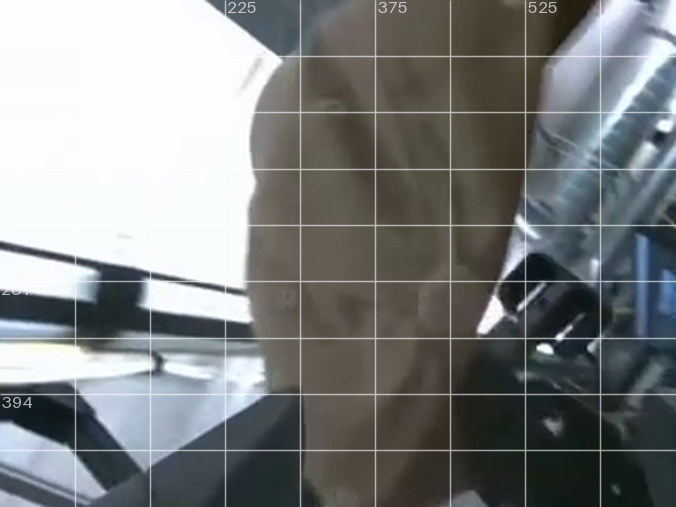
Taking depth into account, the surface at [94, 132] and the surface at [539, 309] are 214.1 cm apart.
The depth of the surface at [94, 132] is 226.0 cm.
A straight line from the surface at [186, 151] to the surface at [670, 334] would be 192.2 cm long.
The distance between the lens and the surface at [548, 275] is 34.9 cm.
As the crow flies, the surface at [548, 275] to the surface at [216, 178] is 254.3 cm.
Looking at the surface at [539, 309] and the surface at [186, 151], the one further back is the surface at [186, 151].
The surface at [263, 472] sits 8.2 cm from the camera.
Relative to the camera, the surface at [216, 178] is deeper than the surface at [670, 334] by 163.6 cm.
